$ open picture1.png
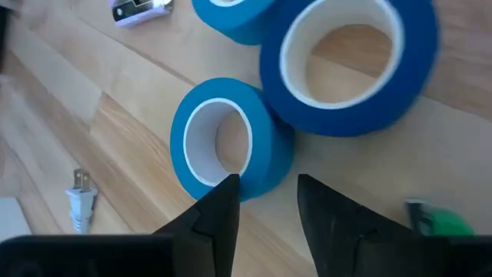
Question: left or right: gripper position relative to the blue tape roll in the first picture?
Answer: left

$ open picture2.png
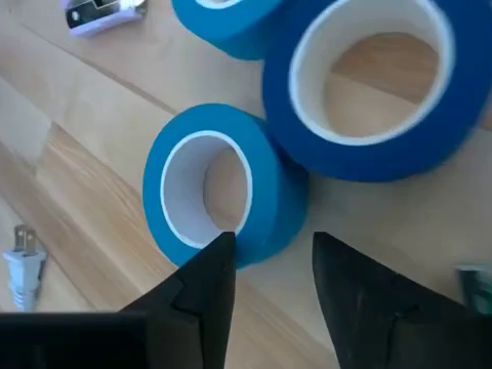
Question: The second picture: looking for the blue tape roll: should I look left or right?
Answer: right

